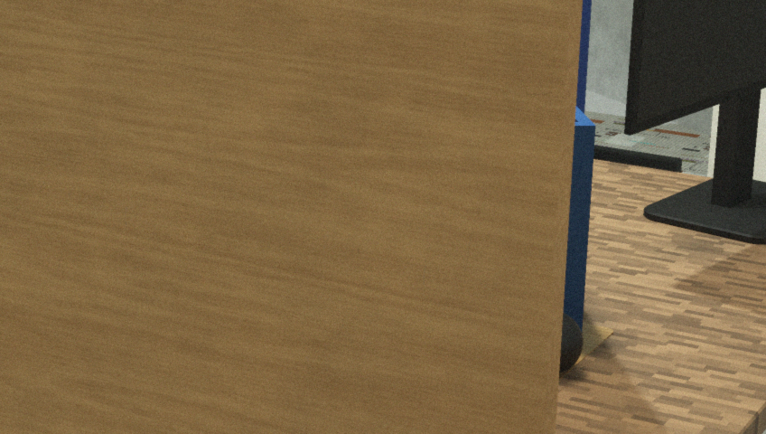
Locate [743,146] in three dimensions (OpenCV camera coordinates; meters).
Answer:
(0.425, -0.082, 2.122)

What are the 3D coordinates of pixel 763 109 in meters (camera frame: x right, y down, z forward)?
(0.628, -0.176, 2.972)

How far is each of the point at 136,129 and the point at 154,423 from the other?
19.8 centimetres

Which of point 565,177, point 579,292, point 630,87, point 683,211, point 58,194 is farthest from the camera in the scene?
point 683,211

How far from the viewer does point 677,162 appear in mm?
3987

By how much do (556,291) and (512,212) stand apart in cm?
5.3

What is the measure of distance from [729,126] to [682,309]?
0.369 meters

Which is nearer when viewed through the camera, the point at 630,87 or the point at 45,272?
the point at 45,272

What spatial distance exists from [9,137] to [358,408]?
296 mm

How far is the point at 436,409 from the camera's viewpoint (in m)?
1.081

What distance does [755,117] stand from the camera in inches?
83.91

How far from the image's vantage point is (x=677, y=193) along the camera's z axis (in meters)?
2.176

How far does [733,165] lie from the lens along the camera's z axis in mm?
2110

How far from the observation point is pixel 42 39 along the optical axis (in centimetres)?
115.2

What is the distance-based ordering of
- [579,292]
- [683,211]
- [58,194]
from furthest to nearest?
[683,211] > [579,292] > [58,194]

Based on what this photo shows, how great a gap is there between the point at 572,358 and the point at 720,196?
590mm

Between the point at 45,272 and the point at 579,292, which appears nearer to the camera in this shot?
the point at 45,272

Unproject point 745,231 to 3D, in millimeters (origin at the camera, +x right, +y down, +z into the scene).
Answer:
(410, 16, 2039)

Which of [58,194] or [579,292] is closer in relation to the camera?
[58,194]

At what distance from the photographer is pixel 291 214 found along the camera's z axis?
1096 mm

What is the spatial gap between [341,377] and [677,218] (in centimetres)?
104.1

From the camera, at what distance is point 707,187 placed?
2.207 metres

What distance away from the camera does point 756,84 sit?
2.093 meters
